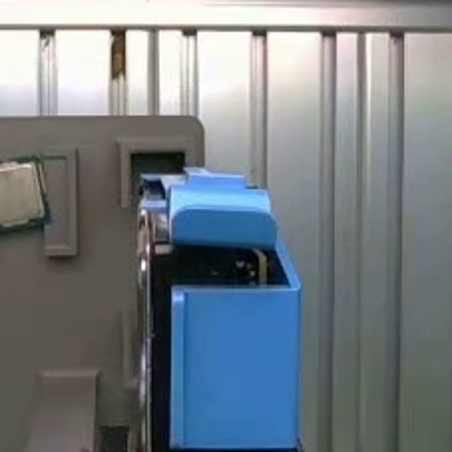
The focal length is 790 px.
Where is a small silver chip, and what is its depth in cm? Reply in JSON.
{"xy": [10, 188], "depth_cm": 42.2}
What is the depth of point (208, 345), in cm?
11.4
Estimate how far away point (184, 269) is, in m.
0.122
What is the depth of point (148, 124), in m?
0.438
